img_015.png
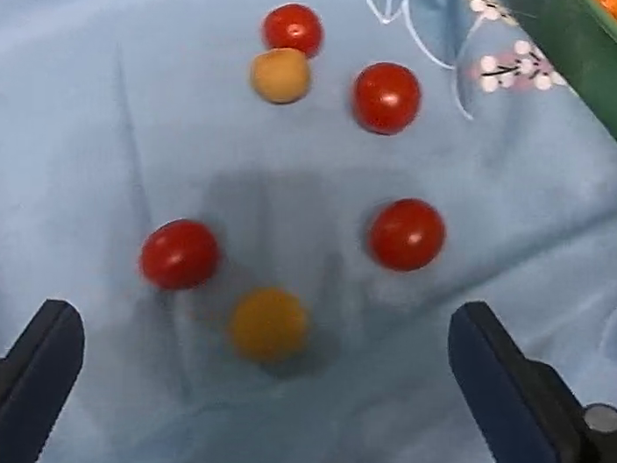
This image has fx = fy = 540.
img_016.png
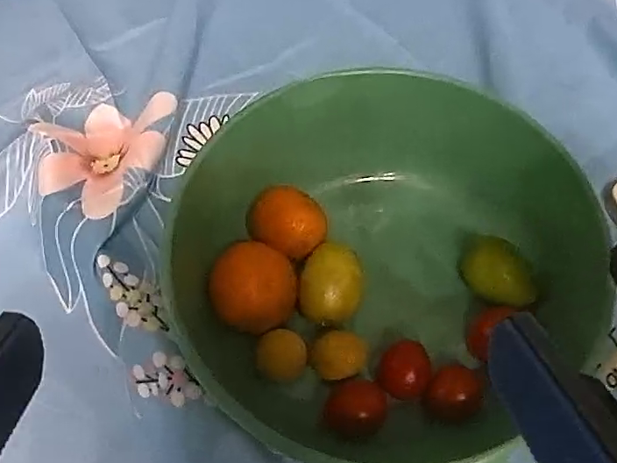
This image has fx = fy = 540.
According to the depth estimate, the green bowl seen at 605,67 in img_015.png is 7.4 inches from the camera.
